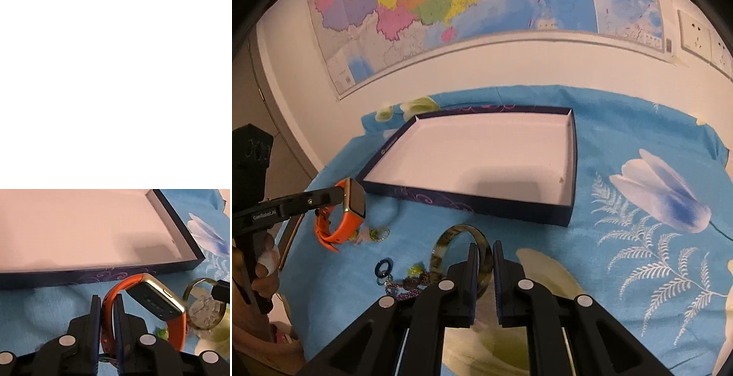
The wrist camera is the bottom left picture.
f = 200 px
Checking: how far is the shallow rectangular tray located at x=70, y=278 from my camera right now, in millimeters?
195mm
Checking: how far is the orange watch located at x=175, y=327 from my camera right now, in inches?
5.7in
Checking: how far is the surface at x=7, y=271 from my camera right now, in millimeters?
182mm
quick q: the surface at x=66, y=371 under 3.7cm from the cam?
no
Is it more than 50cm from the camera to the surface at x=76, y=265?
no
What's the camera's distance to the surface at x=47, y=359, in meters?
0.070m
